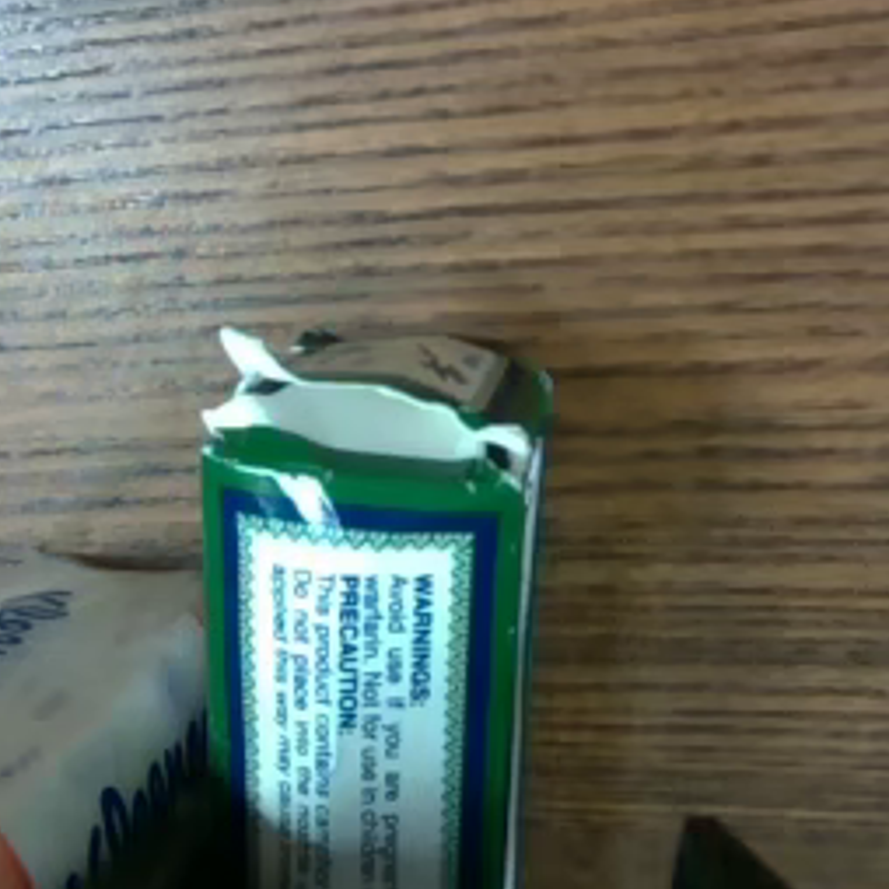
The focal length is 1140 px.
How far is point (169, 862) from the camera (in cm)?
8.3
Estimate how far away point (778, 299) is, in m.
0.10
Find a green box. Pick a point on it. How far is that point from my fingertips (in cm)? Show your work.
Where the fingertips would meet: pixel (434, 868), depth ≈ 9.5 cm
Green box: pixel (372, 435), depth ≈ 7.9 cm
Ahead = object depth − fingertip depth = 7.9 − 9.5 = -1.6 cm
Right of the fingertips ≈ -0.4 cm
Down from the fingertips ≈ -3.6 cm
Distance = √(ahead² + right² + down²) = √((-1.6)² + (-0.4)² + (-3.6)²) = 4.0 cm
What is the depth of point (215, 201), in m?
0.11
